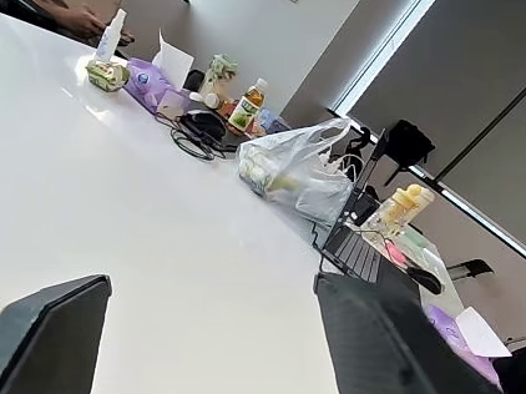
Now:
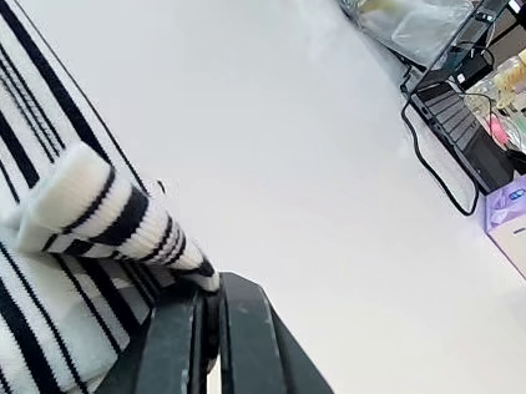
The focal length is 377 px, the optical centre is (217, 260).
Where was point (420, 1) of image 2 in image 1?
[311, 178]
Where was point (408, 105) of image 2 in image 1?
[323, 259]
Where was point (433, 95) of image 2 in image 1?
[338, 244]
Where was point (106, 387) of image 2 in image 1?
on the gripper
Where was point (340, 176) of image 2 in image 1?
[291, 355]
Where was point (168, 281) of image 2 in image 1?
moved
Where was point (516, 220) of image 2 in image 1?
hidden
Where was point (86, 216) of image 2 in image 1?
out of view
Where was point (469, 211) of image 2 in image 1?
hidden
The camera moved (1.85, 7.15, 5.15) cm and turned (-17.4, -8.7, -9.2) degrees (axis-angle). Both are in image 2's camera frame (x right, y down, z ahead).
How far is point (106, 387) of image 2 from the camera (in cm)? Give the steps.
Same point in image 1: it moves with the camera, so can't triangulate
Depth by eye: about 6.5 cm
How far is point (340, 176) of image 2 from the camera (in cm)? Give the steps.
Same point in image 1: (291, 355)
Lens distortion: small
Without the rotation = (291, 355) rotated by (17.4, 8.7, 9.2) degrees = (342, 255)
Shift in y = 255 - 176 = 79 px
Pixels from centre = 255 - 260 = -5 px
Depth = (focal length * move down - pixels from centre * move ahead) / shift = (377 * 7.15 - (-5) * 5.15) / 79 = (2695.55 - (-25.75)) / 79 = 2721.3 / 79 = 34.4 cm
